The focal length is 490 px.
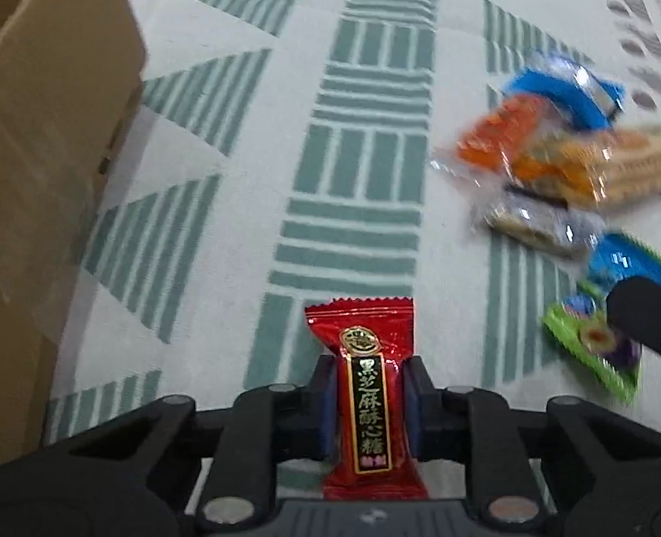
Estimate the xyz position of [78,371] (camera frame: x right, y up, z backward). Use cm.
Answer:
(-9.2, -3.8, -15.8)

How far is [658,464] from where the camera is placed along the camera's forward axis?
0.197ft

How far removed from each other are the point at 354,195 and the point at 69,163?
0.109 meters

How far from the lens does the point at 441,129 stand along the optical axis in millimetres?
208

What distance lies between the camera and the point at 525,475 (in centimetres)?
6.6

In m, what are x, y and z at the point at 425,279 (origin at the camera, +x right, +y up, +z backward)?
(0.035, -0.004, -0.177)

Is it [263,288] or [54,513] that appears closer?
[54,513]

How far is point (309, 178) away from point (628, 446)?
0.502ft

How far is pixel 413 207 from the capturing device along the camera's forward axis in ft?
0.621

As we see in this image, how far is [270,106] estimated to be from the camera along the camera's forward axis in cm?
21.0

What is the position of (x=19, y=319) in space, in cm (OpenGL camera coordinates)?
(-9.6, -1.6, -12.7)

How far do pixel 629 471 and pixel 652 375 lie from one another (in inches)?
5.17

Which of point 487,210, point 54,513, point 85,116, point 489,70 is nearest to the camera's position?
point 54,513

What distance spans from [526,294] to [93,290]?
16.5 centimetres

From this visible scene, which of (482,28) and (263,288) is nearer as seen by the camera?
(263,288)

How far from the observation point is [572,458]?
0.241ft

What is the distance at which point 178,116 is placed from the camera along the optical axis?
205 millimetres

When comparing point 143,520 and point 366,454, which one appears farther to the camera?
point 366,454

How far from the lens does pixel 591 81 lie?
200 millimetres

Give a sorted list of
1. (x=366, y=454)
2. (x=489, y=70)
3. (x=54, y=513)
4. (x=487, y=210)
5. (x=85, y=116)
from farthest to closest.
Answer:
(x=489, y=70), (x=487, y=210), (x=85, y=116), (x=366, y=454), (x=54, y=513)

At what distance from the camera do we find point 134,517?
57 mm

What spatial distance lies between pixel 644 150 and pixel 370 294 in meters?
0.134

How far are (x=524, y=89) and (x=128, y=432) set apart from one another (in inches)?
8.83
